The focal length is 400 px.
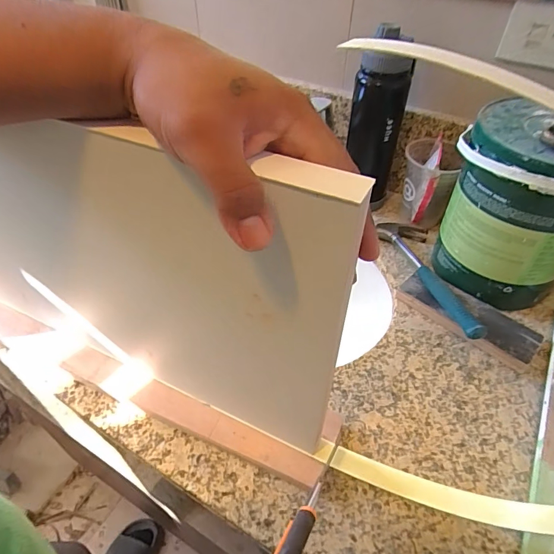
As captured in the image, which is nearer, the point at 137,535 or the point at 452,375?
the point at 452,375

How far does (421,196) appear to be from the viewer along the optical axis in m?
0.625

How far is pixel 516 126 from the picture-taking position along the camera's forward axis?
18.12 inches

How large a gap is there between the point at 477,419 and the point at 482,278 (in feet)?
0.600

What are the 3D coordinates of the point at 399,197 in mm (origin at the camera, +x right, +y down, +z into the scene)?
(222, -144, 727)

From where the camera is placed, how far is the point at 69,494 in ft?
3.886

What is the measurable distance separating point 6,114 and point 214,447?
0.343 metres

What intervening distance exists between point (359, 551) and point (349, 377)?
0.573 ft

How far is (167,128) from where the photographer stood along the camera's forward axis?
177 millimetres

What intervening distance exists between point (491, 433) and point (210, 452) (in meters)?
0.301

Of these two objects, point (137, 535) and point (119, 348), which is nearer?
point (119, 348)

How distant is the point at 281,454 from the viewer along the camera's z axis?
0.395m

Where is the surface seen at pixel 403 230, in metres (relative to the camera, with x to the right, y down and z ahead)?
(0.203, -0.075, 0.641)

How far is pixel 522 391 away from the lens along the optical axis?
46.6 centimetres

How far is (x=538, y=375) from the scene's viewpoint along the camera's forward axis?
0.480 meters

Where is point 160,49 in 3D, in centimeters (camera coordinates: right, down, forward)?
(-5.5, -10.7, 18.9)

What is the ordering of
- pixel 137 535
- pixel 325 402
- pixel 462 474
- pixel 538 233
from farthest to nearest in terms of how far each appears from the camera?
1. pixel 137 535
2. pixel 538 233
3. pixel 462 474
4. pixel 325 402

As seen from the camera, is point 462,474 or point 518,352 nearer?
point 462,474

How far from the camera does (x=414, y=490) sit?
14.11 inches

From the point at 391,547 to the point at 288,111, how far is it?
1.234 feet

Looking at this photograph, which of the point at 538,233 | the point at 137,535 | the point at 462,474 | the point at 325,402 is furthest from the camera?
the point at 137,535

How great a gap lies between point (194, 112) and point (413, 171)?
517mm

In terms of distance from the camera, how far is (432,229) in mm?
657
